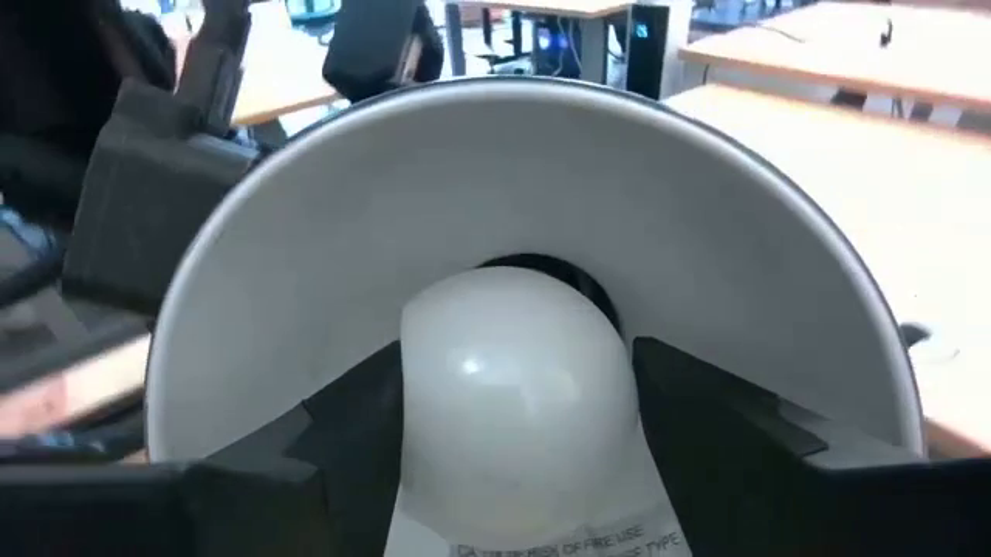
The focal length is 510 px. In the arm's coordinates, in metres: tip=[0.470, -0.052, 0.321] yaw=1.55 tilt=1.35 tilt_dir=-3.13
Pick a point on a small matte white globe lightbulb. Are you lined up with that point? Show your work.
Small matte white globe lightbulb: pixel (519, 395)
Spot straight below the gripper: (541, 364)
Gap right in the picture ≈ -0.005 m
Gap up in the picture ≈ -0.017 m
Picture right, in the arm's axes = (cos(yaw), sin(yaw)) = (cos(1.55), sin(1.55)) = (0.021, 1.000)
Picture up, in the arm's axes = (-sin(yaw), cos(yaw)) = (-1.000, 0.021)
Move = gap right * picture right + gap up * picture up = -0.005 * (0.021, 1.000) + (-0.017) * (-1.000, 0.021) = (0.017, -0.005) m
Goal = tip + move = (0.470, -0.052) + (0.017, -0.005) = (0.487, -0.057) m
Distance to move = sqrt(0.017^2 + (-0.005)^2) = 0.018 m
Lined up (within 0.02 m)? 0.018 < 0.02, so yes
